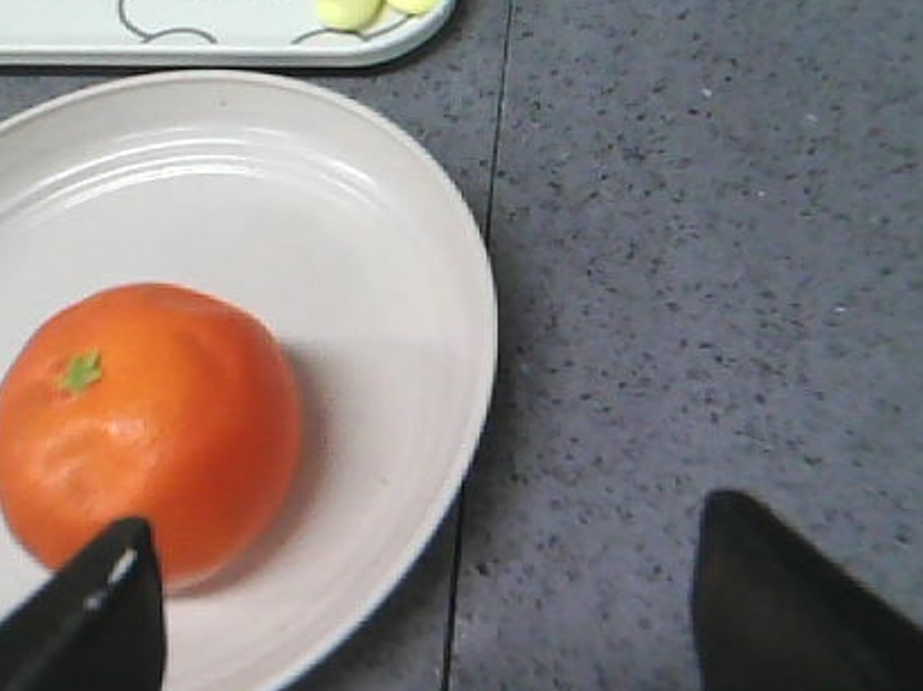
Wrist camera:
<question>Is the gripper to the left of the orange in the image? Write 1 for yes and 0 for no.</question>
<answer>0</answer>
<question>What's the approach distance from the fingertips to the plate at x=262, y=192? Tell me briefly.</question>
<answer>About 23.0 cm.</answer>
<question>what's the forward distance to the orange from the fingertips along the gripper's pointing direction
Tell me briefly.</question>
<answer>Estimated 11.7 cm.</answer>
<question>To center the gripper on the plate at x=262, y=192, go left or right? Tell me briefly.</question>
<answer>I'm going with left.</answer>
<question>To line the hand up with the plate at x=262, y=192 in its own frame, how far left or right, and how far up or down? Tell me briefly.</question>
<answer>Go 5.3 cm left and 2.2 cm down.</answer>
